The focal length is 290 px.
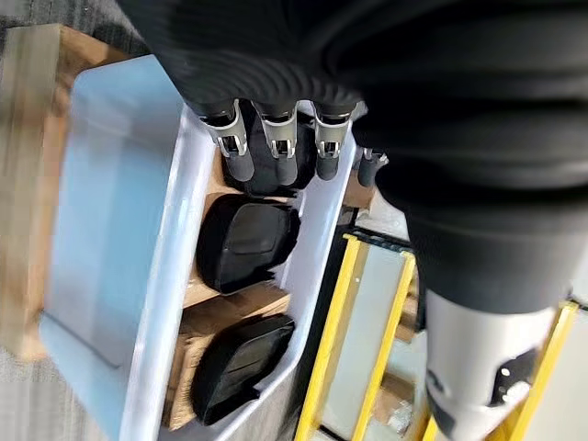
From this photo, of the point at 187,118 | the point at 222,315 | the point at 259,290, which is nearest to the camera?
the point at 187,118

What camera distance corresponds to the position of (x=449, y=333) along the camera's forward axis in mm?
66

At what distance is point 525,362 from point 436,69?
0.06 m

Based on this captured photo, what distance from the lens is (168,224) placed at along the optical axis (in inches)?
8.63

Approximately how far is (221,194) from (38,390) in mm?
543

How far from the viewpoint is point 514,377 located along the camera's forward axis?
0.207 ft

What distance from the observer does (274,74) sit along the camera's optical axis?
8.1 cm

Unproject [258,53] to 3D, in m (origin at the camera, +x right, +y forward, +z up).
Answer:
(-0.010, 0.073, 0.046)

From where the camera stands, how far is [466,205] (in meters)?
0.05

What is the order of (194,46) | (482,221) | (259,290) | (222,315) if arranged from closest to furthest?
(482,221), (194,46), (222,315), (259,290)

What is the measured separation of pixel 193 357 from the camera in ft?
1.18

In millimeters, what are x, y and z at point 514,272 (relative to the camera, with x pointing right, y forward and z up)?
(39, 53, -7)

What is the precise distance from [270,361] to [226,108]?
498mm

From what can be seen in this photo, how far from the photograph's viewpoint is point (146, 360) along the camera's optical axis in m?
0.23

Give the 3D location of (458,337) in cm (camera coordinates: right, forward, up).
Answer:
(3.5, 6.5, -2.3)

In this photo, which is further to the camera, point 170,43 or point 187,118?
point 187,118

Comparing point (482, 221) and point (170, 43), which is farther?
point (170, 43)

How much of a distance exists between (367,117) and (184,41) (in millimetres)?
50

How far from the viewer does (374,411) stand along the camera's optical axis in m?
1.34

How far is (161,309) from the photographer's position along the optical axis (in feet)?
0.75

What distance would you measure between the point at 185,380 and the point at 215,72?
14.81 inches

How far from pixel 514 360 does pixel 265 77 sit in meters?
0.09

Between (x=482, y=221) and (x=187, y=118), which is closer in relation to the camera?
(x=482, y=221)
